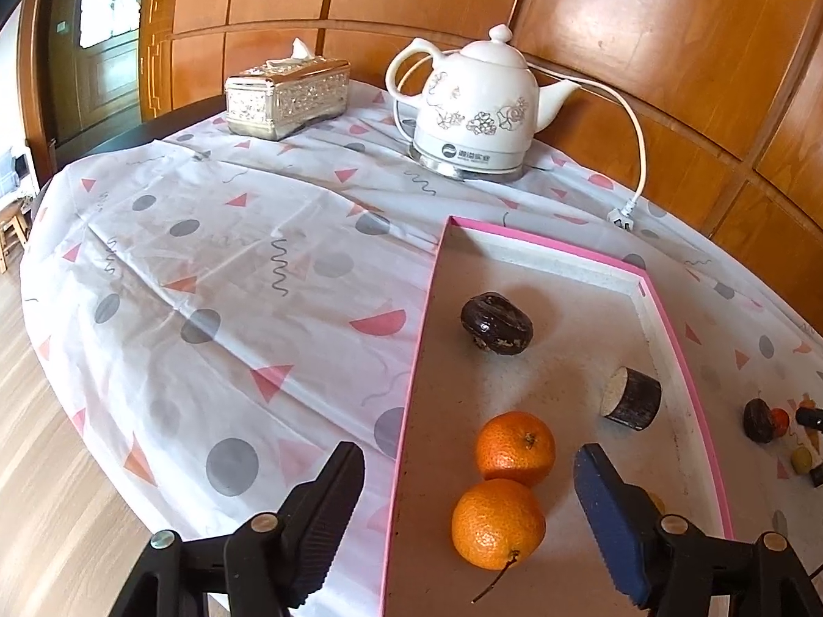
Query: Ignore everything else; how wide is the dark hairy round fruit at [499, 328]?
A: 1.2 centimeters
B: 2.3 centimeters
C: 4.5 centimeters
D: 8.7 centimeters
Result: C
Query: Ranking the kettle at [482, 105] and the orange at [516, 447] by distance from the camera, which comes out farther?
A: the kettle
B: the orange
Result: A
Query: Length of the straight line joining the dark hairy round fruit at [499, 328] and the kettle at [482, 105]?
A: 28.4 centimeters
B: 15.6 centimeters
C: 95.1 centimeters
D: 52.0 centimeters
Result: A
